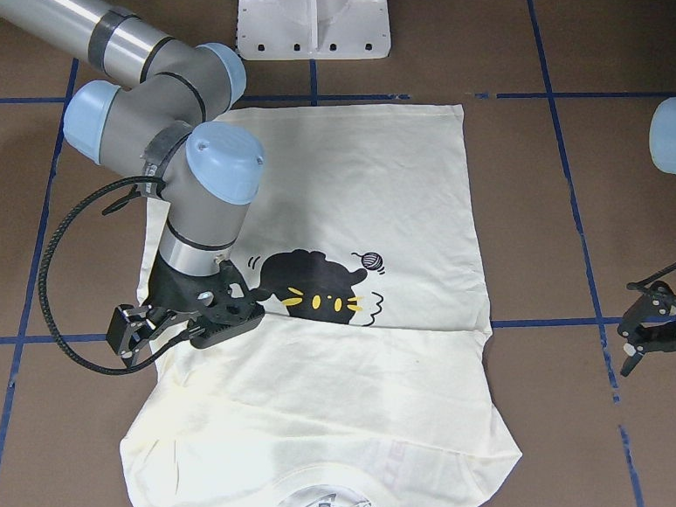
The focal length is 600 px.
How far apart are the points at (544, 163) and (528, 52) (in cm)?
23.2
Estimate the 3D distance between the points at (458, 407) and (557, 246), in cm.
29.4
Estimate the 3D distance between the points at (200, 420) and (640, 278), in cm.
65.3
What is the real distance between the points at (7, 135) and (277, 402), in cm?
60.1
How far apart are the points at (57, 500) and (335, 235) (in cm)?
49.1
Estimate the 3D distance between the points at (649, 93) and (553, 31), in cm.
19.9
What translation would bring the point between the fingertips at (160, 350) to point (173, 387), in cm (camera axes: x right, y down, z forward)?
1.6, 4.8, 0.1
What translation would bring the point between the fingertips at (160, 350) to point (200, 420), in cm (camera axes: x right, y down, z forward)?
4.8, 9.2, 1.0
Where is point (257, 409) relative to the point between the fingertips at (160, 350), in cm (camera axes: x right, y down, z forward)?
12.0, 8.0, 1.7
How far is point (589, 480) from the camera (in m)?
0.762
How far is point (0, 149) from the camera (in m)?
0.928
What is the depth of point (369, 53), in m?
1.027
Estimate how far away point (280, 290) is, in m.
0.850
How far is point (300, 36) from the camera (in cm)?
102.9
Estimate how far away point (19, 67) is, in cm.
99.9
